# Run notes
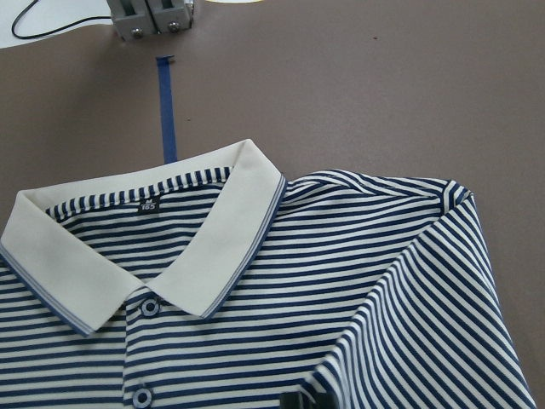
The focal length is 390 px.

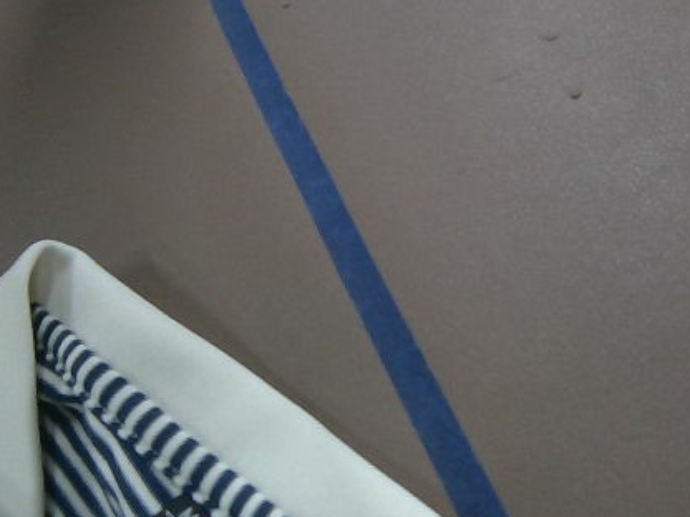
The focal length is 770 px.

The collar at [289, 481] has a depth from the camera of 18 centimetres.
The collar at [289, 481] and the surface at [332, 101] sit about 11 centimetres from each other.
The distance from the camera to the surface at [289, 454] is 18 centimetres.
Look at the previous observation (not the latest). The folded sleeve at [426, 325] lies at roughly 22 centimetres from the camera.
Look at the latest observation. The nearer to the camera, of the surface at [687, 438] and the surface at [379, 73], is the surface at [687, 438].
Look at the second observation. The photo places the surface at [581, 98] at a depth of 20 centimetres.
